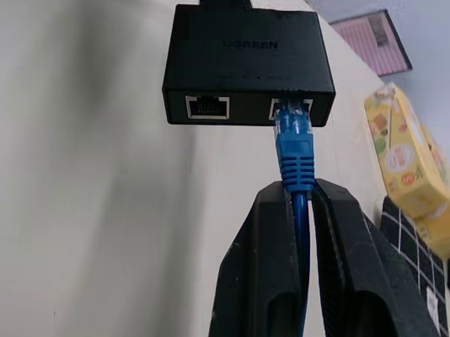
A grasp on the box at (415, 185) requires a jaw opening of about 7.2 centimetres.
